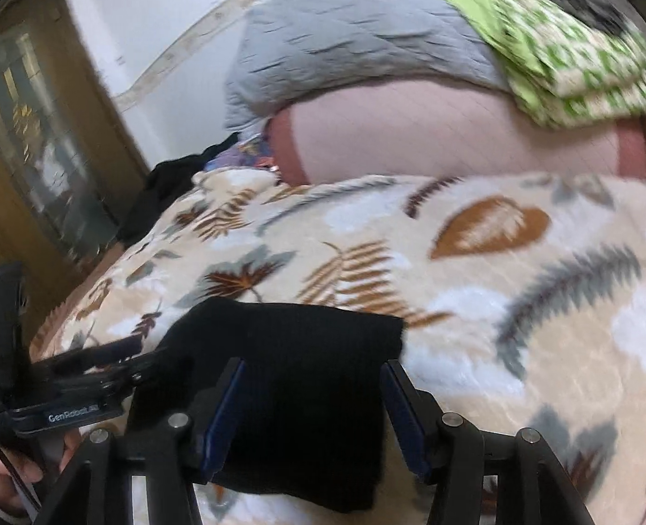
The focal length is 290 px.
Prompt: Which has the lower depth value, the spot at [469, 269] or the spot at [434, 196]?
Response: the spot at [469, 269]

Prompt: At what distance from the camera does the spot at [273, 285] appear?
Response: 33.0cm

Prompt: How long would a straight line from the spot at [170, 232] to the spot at [273, 285] be?
Response: 41.7cm

